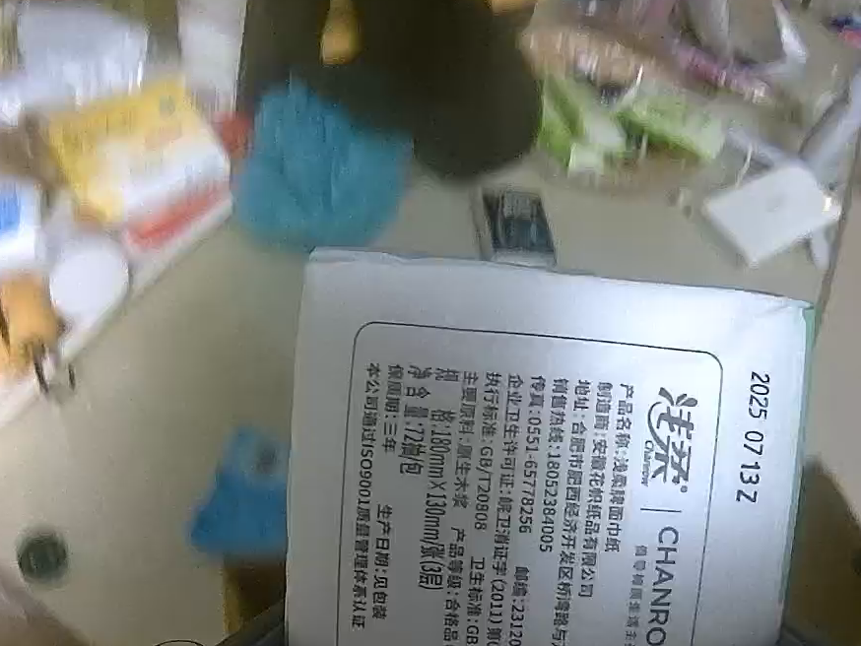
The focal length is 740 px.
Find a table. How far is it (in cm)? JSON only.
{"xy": [143, 392], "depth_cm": 38.0}
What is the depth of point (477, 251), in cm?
51.5
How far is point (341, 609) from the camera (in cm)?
10.8
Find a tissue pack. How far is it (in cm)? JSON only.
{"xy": [548, 528], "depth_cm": 10.9}
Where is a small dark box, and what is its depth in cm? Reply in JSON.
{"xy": [516, 224], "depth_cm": 50.8}
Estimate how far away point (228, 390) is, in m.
0.40
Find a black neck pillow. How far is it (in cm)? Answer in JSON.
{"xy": [430, 67], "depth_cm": 45.8}
